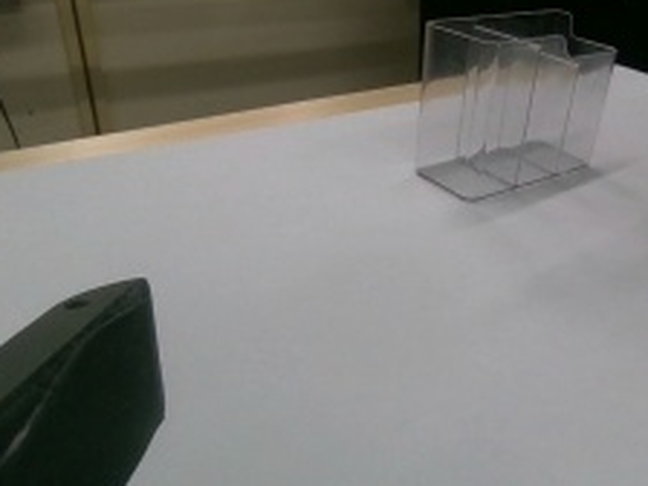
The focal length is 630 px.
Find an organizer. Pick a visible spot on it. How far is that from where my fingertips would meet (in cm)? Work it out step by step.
Where the fingertips would meet: pixel (444, 303), depth: about 11.4 cm
Organizer: pixel (516, 76), depth: about 37.1 cm
Forward = object depth - fingertip depth = 37.1 - 11.4 = 25.7 cm
Right of the fingertips: about 6.4 cm
Down from the fingertips: about -11.7 cm
Distance = sqrt(forward^2 + right^2 + down^2) = sqrt(25.7^2 + 6.4^2 + (-11.7)^2) = 29.0 cm
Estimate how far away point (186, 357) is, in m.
0.262
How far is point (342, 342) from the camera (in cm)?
27.7
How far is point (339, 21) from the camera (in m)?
1.702
